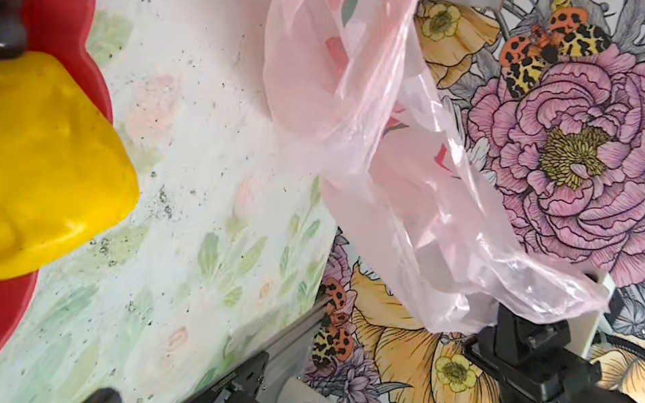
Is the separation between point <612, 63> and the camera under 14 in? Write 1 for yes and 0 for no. 0
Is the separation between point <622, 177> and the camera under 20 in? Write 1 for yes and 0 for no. 0
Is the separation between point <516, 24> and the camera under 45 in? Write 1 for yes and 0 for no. 1
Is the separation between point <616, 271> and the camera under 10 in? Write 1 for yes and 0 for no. 0
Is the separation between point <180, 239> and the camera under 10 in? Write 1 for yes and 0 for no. 0
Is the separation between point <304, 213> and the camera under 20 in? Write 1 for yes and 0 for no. 0
